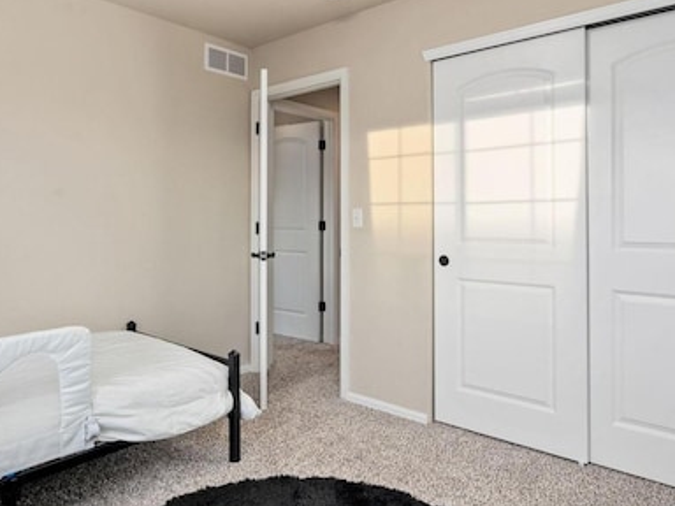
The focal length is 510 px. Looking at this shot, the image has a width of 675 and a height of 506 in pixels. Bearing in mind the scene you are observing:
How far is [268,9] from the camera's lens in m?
3.09

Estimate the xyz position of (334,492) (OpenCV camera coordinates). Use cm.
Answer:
(-2, 98, 214)

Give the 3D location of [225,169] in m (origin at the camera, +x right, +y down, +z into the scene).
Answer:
(-0.84, -0.62, 3.69)

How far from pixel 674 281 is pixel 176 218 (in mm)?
2770

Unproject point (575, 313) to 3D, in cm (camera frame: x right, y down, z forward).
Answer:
(113, 29, 257)

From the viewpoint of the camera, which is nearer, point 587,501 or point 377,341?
point 587,501

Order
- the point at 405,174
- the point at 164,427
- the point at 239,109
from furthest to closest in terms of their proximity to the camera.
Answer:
the point at 239,109
the point at 405,174
the point at 164,427

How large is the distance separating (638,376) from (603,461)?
1.44 ft

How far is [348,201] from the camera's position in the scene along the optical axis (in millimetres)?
3280

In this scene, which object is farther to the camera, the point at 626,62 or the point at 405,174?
the point at 405,174

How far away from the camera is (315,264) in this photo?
4979 millimetres

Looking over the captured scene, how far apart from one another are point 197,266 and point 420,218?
1586mm

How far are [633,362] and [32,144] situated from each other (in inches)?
126

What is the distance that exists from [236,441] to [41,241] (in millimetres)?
1536

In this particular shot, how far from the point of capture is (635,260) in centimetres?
241

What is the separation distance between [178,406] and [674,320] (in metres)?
2.15

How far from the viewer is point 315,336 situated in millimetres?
4970

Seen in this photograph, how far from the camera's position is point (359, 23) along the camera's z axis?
317 cm

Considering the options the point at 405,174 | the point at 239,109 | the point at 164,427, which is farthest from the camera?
the point at 239,109

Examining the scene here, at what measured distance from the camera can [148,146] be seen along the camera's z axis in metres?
3.19

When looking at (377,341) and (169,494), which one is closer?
(169,494)

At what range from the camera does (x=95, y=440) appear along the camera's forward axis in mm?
1872

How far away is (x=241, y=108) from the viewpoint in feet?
12.3
